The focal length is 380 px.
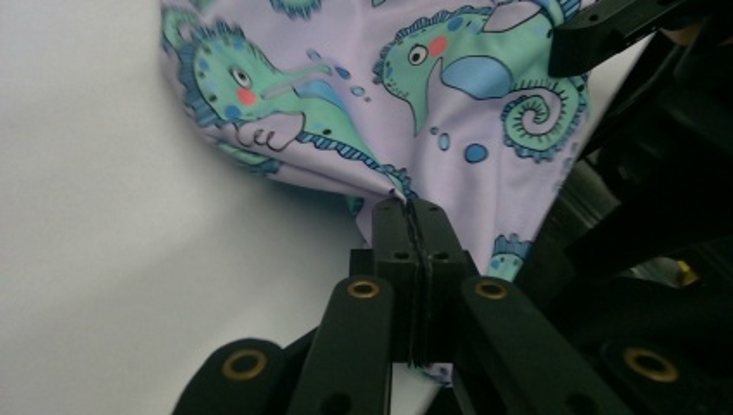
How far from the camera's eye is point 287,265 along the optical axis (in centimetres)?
14.2

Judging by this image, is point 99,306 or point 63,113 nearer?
point 99,306

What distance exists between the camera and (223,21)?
15.9 centimetres

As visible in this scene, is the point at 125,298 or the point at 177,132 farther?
the point at 177,132

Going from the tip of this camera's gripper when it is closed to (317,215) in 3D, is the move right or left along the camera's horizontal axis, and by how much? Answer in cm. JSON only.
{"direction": "left", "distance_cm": 3.0}

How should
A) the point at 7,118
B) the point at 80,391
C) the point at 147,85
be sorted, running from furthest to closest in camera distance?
1. the point at 147,85
2. the point at 7,118
3. the point at 80,391

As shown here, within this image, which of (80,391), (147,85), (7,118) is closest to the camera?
(80,391)

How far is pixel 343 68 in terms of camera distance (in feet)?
0.585

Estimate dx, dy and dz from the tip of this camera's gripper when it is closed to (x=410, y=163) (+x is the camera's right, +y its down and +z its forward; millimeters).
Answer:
(7, -24, 31)

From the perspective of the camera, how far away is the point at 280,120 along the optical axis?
0.408 feet

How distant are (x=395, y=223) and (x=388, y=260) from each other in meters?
0.018

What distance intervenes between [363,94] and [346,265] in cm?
7.8

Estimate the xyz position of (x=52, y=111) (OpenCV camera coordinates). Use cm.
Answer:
(-11.3, -3.5, 13.4)

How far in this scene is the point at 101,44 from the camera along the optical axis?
153mm

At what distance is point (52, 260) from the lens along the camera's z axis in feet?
0.375

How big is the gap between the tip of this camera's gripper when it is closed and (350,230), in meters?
0.049

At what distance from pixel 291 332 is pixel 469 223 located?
0.237 ft

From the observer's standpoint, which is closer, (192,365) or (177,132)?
(192,365)

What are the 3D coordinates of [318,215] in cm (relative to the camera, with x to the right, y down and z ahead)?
(-2.0, 0.3, 15.7)

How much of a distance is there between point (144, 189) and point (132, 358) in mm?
57

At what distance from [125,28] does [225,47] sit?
0.164ft

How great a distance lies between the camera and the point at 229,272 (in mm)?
133

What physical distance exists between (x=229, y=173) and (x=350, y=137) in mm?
56

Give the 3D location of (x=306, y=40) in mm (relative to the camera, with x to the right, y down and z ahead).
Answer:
(-29, -80, 179)

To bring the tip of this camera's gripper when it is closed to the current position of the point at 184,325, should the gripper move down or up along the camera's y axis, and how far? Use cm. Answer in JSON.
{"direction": "down", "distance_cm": 3.1}

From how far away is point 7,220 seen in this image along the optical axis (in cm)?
11.5

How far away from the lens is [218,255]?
5.28 inches
